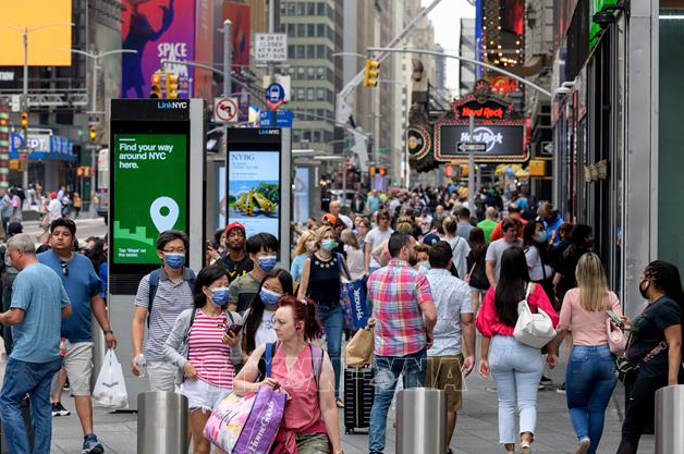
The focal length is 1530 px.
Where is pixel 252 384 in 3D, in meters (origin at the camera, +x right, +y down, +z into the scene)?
(-0.45, 0.80, 7.71)

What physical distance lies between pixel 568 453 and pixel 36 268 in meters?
4.38

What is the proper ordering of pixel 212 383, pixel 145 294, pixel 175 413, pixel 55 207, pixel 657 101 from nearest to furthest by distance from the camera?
1. pixel 175 413
2. pixel 212 383
3. pixel 145 294
4. pixel 657 101
5. pixel 55 207

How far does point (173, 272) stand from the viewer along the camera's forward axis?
11048mm

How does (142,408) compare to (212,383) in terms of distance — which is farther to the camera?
(212,383)

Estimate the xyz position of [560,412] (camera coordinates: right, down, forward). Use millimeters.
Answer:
(2027, 1718, 14232)

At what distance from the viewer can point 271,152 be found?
19.9 metres

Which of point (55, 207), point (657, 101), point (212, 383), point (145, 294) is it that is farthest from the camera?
point (55, 207)

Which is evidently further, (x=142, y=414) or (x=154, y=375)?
(x=154, y=375)

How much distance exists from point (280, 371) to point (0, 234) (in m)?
41.3

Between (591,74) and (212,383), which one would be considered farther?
(591,74)

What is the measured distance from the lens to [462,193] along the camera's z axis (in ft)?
205

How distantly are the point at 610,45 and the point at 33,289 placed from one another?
29.4 feet

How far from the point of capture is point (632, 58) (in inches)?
543

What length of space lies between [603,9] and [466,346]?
19.4ft

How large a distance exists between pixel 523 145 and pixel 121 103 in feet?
74.4

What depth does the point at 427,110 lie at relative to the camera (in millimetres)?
76473

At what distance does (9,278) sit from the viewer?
13837 mm

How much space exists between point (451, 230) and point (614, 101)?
394 centimetres

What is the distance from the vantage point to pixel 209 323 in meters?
9.46

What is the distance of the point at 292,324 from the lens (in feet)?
25.4

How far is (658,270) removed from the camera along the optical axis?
10072mm

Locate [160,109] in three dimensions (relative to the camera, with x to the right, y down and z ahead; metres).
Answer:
(-1.65, -1.07, 13.97)
